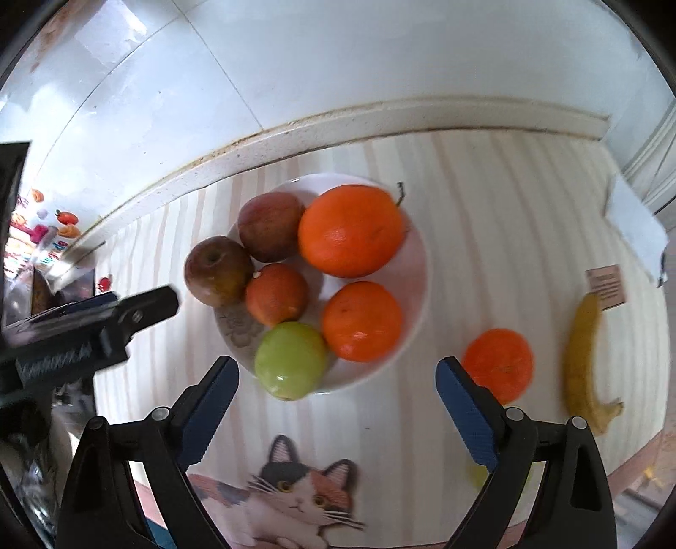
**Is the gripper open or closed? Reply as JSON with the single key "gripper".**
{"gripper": "open"}

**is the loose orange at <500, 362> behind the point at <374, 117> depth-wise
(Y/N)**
N

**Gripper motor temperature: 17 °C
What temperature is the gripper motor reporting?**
The gripper motor is reporting 17 °C.

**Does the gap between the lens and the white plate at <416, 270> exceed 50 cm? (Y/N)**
N

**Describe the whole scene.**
A black gripper is above a table with a striped covering that has a cat picture on it. A pale plate holds several round fruits in orange, green and dark red, while an orange fruit and a banana lie on the table to the right. A white tiled wall runs along the back.

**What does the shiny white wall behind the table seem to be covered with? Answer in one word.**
Tile

